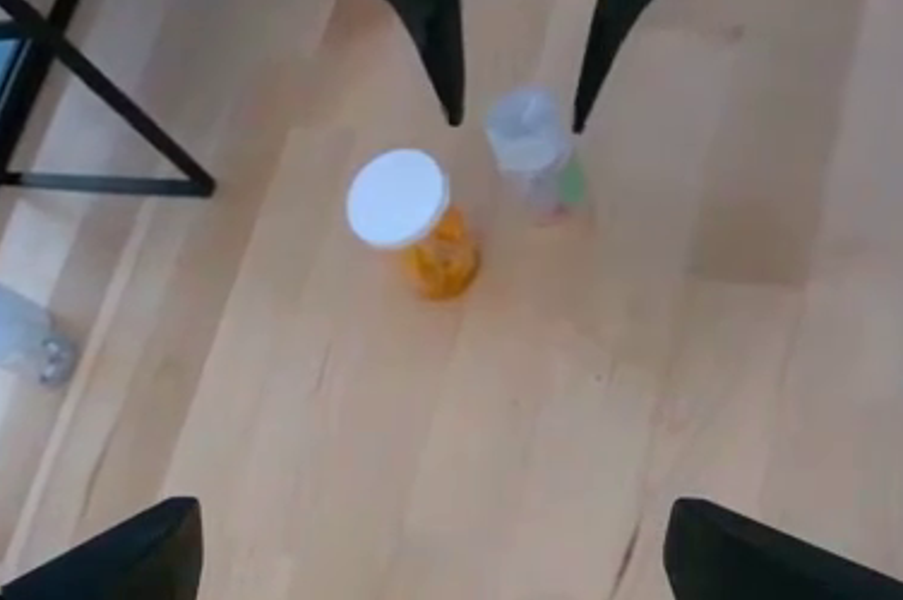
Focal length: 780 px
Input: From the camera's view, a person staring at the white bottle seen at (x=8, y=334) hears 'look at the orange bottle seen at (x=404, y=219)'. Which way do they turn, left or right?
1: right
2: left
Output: 1
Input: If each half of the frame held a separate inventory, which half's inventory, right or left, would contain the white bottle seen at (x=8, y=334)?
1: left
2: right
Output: 1
